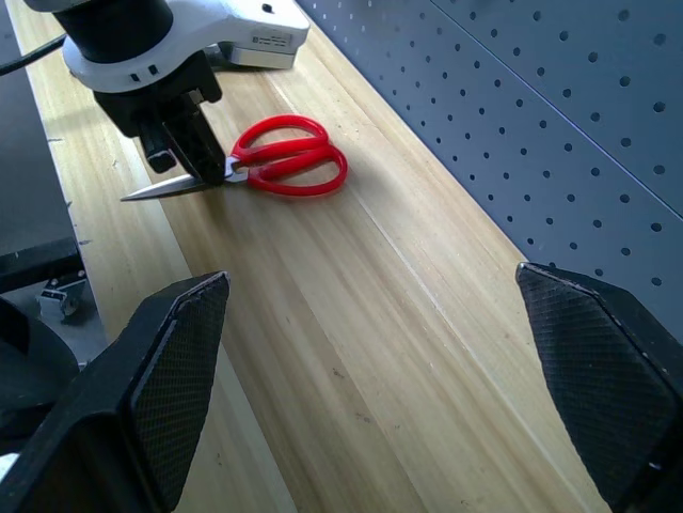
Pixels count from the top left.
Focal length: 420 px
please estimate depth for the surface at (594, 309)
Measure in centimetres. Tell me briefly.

Approximately 7.4 centimeters.

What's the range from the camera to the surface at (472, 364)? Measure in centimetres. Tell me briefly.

26.8 centimeters or so.

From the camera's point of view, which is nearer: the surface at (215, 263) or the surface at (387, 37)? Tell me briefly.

Closer: the surface at (215, 263)

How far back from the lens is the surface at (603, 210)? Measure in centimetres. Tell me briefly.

27.1 centimeters.

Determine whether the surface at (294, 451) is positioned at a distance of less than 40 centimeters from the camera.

Yes

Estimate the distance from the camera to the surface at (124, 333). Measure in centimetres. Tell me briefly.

About 6.9 centimeters from the camera.

